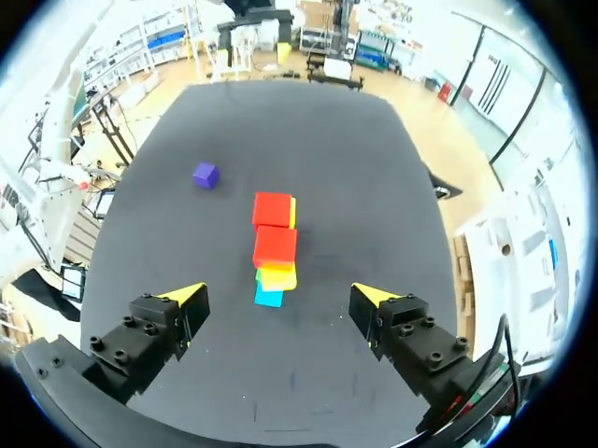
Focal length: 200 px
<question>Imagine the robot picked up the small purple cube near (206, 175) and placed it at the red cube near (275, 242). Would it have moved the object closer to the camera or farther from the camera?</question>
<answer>closer</answer>
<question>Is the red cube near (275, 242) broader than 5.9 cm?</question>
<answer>no</answer>
